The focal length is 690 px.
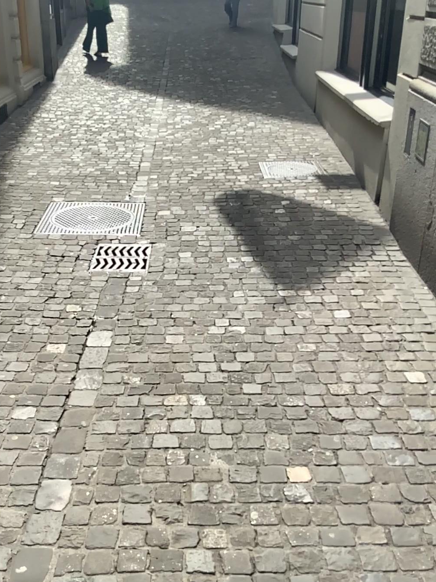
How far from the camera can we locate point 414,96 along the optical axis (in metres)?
4.33

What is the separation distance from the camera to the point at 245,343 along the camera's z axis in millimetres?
3437

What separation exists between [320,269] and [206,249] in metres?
0.79

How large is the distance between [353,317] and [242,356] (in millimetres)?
759

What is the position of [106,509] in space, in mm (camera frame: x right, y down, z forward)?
(-374, 734, 2275)

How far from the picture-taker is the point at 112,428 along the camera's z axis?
2738mm

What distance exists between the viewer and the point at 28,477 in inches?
95.4

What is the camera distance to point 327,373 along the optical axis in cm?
317

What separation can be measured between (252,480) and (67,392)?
0.97m

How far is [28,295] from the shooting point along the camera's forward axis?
3953 millimetres

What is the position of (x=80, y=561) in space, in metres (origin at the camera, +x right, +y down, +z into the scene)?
(-0.42, 0.82, 2.05)

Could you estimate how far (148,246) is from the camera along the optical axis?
472 cm

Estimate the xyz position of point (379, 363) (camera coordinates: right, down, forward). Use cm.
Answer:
(75, 34, 327)

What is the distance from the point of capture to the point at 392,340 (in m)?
3.49

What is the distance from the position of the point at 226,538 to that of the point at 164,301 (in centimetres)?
193

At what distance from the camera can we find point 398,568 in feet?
6.78
